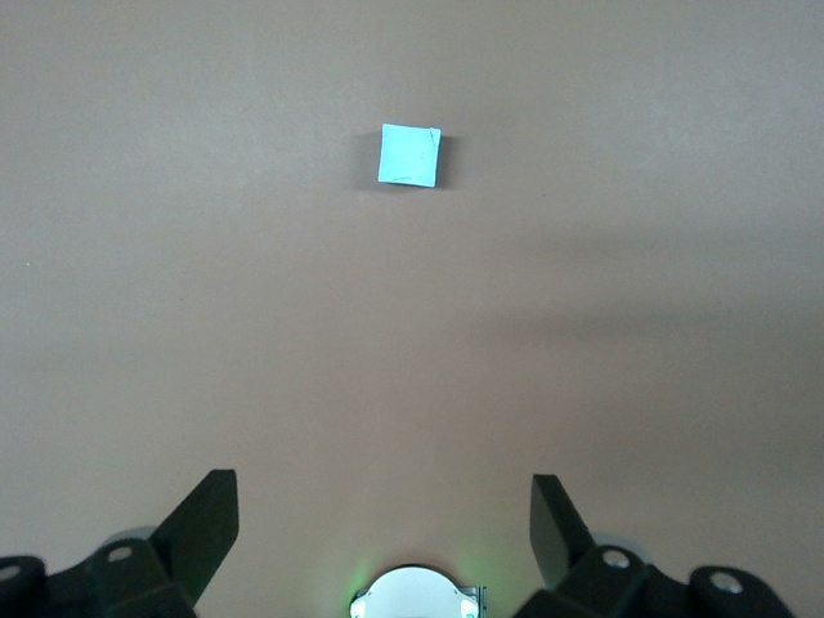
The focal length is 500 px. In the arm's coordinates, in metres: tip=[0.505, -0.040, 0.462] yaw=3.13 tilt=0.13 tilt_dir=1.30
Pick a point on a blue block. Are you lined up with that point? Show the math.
Blue block: pixel (410, 147)
Spot straight below the gripper: (420, 285)
Gap right in the image: about -0.007 m
Gap up in the image: about 0.156 m
Image right, in the arm's axes = (cos(yaw), sin(yaw)) = (cos(3.13), sin(3.13)) = (-1.000, 0.012)
Image up, in the arm's axes = (-sin(yaw), cos(yaw)) = (-0.012, -1.000)
Move = gap right * image right + gap up * image up = -0.007 * (-1.000, 0.012) + 0.156 * (-0.012, -1.000) = (0.005, -0.156) m
Goal = tip + move = (0.505, -0.040) + (0.005, -0.156) = (0.510, -0.196) m
Length of the move = sqrt(0.005^2 + (-0.156)^2) = 0.156 m
Lined up (within 0.02 m)? 0.156 >= 0.02, so no
